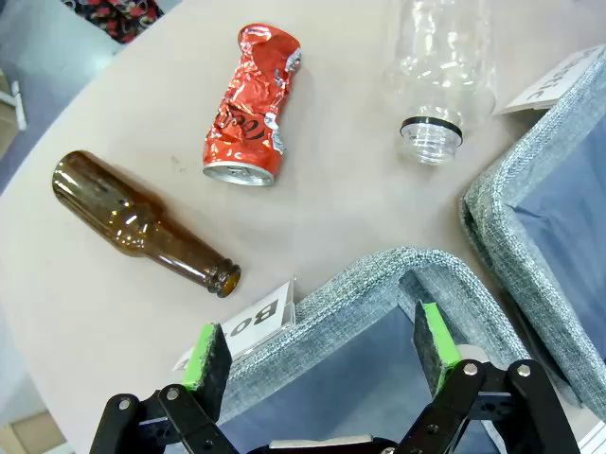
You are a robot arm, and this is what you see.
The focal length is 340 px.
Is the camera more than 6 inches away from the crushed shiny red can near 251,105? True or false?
True

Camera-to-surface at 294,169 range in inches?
~10.2 inches

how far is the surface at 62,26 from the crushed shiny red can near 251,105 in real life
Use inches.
~92.4 inches

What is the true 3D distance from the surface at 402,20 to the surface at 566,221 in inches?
~8.7 inches

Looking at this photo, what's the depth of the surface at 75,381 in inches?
~10.9 inches

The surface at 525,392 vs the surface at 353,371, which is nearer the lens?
The surface at 525,392

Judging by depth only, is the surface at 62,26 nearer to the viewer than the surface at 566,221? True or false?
False

